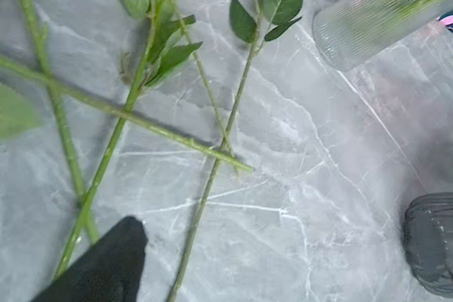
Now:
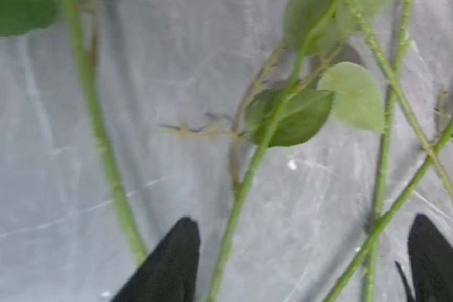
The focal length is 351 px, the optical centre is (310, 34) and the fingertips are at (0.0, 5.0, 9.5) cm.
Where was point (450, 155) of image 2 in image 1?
[159, 102]
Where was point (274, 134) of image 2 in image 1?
out of view
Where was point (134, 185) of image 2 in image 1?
out of view
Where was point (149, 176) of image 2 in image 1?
out of view
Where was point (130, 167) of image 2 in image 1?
out of view
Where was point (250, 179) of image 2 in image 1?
out of view
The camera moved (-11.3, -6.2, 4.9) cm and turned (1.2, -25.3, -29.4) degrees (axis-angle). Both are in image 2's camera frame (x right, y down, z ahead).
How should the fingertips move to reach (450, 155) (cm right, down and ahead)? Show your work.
Same point in image 1: (159, 102)
Lens distortion: small
Corrected for the turn = (159, 102) rotated by (-1.2, 25.3, 29.4) degrees = (302, 64)
Shift in x = 302 - 450 = -148 px
Pixels from centre = 302 - 310 = -8 px
Depth = (focal length * move right - pixels from centre * move ahead) / shift = (351 * (-11.3) - (-8) * 4.9) / (-148) = (-3966.3 - (-39.2)) / (-148) = -3927.1 / (-148) = 26.5 cm
Right of the camera: about 10.6 cm
Down from the camera: about 8.6 cm
Offset = (right, down, depth) - fingertips = (10.6, 8.6, 26.5) - (0.0, 5.0, 9.5) = (10.6, 3.6, 17.0) cm
Between the fingers? no
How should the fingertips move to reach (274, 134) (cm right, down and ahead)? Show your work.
Same point in image 1: out of view, so can't triangulate
Depth: about 19.1 cm
Right of the camera: about -2.0 cm
Down from the camera: about 5.1 cm
Offset = (right, down, depth) - fingertips = (-2.0, 5.1, 19.1) - (0.0, 5.0, 9.5) = (-2.0, 0.1, 9.6) cm
Between the fingers? no
